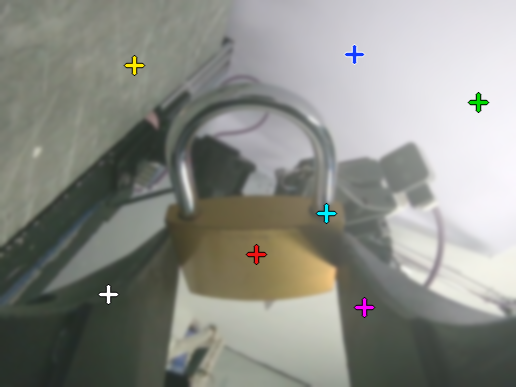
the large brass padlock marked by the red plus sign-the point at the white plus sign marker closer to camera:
The point at the white plus sign marker
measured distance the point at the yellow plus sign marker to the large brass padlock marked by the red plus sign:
0.339 metres
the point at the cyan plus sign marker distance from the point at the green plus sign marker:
0.650 metres
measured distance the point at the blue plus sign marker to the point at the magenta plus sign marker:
0.625 metres
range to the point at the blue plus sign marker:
0.631 metres
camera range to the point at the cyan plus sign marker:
0.122 metres
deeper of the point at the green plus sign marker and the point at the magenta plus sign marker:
The point at the green plus sign marker
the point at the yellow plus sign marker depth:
0.386 metres
